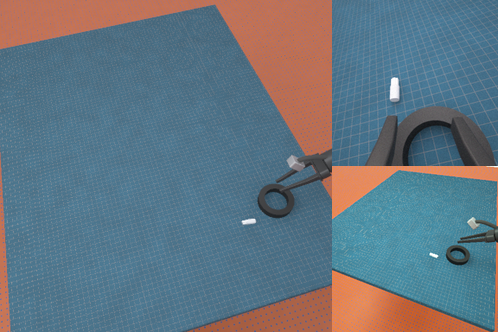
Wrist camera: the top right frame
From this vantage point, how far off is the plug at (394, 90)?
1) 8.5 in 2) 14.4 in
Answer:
1) 8.5 in
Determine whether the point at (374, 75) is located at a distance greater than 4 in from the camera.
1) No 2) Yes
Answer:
2) Yes
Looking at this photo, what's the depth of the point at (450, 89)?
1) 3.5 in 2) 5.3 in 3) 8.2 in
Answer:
3) 8.2 in
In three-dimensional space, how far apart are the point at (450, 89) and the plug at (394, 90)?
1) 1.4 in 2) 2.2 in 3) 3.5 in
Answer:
3) 3.5 in
